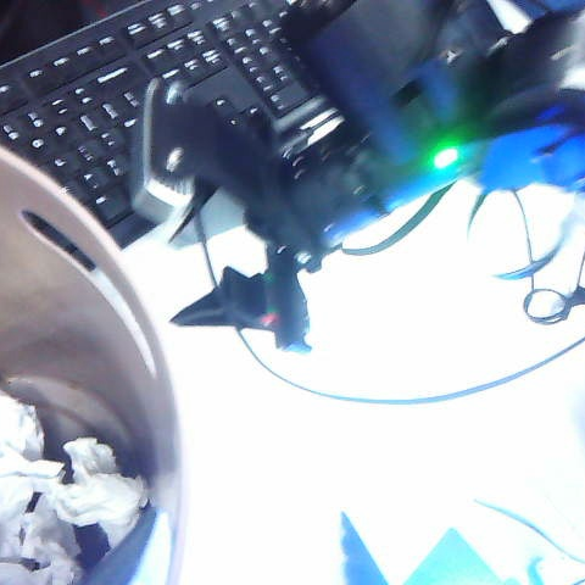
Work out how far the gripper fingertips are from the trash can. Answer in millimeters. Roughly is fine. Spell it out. two hundred sixty-four millimetres
